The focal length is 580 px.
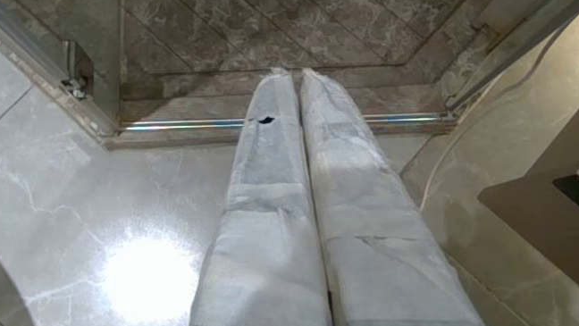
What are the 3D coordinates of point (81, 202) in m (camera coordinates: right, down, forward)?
(-0.358, 0.068, 0.983)

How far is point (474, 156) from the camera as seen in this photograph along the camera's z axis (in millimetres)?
1034

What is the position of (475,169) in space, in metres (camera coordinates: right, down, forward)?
(0.318, 0.009, 1.031)

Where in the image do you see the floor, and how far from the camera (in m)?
(76, 236), 0.972 m

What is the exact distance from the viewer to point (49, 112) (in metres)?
1.010

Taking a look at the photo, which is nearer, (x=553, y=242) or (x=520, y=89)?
(x=553, y=242)

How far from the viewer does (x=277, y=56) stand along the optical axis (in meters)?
1.021

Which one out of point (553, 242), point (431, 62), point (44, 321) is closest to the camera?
point (553, 242)

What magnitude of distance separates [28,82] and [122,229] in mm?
327

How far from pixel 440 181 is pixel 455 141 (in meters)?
0.077

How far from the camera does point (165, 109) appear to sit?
985 millimetres

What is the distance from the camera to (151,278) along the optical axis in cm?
96.7

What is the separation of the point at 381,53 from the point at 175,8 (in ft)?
1.256

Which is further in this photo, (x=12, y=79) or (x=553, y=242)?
(x=12, y=79)

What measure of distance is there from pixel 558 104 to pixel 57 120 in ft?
2.921

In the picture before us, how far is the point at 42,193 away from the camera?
982mm

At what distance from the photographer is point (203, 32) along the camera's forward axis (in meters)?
1.031

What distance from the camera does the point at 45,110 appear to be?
1.010 metres
